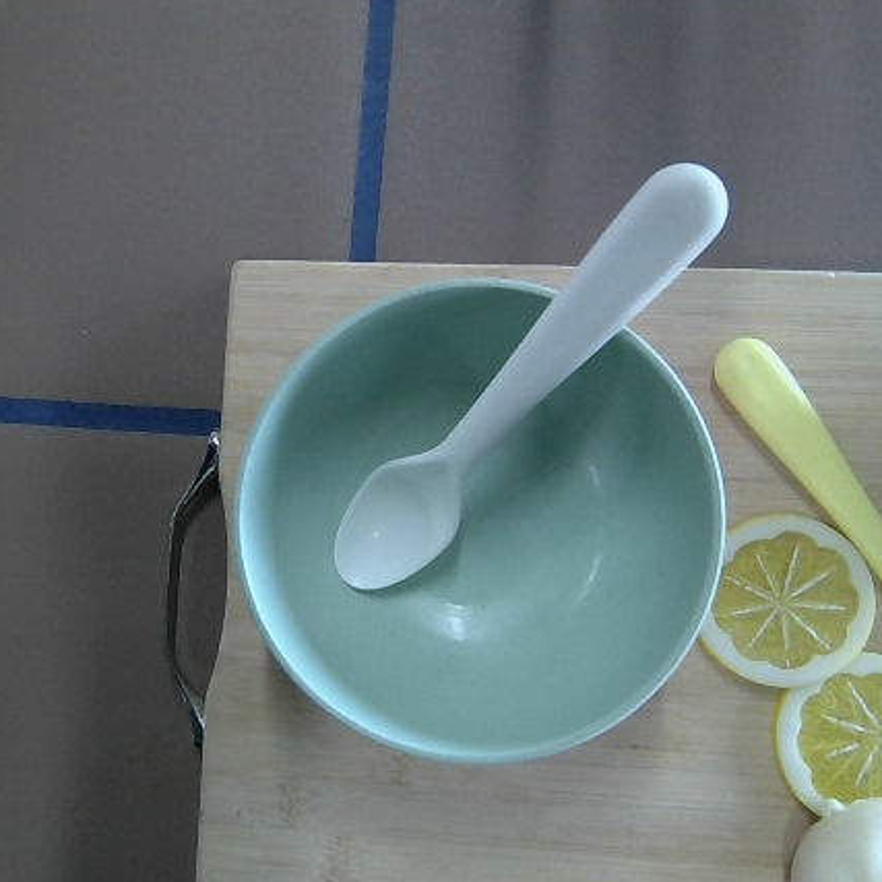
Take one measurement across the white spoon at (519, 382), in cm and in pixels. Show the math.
True span: about 16.2 cm
Edges: (346, 583), (705, 168)
Apparent span = sqrt((705 - 346)^2 + (583 - 168)^2) = 549 px
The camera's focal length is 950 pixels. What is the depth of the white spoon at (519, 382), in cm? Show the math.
Distance from the camera = focal length * true span / apparent span = 950 * 16.2 / 549 = 28.0 cm
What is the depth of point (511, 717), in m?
0.280
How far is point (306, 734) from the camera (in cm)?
34.3
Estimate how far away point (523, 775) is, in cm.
33.6
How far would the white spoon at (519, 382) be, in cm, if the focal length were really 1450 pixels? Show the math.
Distance from the camera = focal length * true span / apparent span = 1450 * 16.2 / 549 = 42.8 cm
